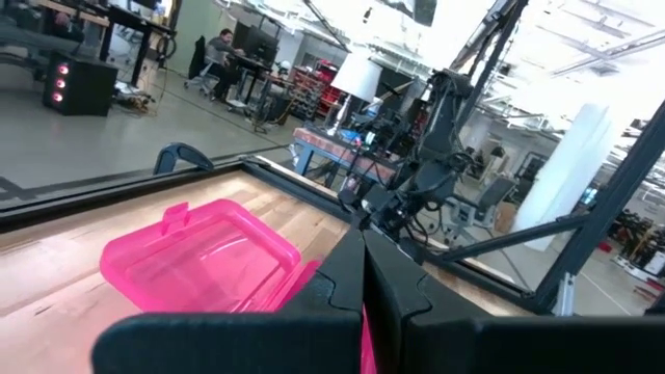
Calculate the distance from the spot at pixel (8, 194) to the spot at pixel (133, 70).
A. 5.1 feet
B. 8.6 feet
B. 8.6 feet

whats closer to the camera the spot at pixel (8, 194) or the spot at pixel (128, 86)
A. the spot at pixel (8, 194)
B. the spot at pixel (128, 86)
A. the spot at pixel (8, 194)

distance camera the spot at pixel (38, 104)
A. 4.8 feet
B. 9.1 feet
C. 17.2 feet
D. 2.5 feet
B. 9.1 feet

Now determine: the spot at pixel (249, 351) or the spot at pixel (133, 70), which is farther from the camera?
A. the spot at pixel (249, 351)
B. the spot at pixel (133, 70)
B. the spot at pixel (133, 70)

